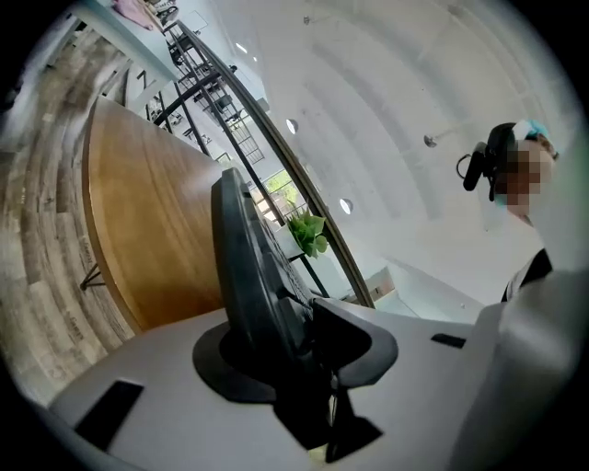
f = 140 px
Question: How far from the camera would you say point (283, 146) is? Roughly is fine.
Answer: 66 centimetres.

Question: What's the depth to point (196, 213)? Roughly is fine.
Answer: 21 centimetres.

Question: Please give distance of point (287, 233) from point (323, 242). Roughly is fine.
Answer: 13 centimetres.

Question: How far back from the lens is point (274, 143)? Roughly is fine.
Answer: 66 centimetres.

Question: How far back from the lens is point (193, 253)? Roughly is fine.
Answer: 16 centimetres.

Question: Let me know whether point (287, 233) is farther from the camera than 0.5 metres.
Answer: No.

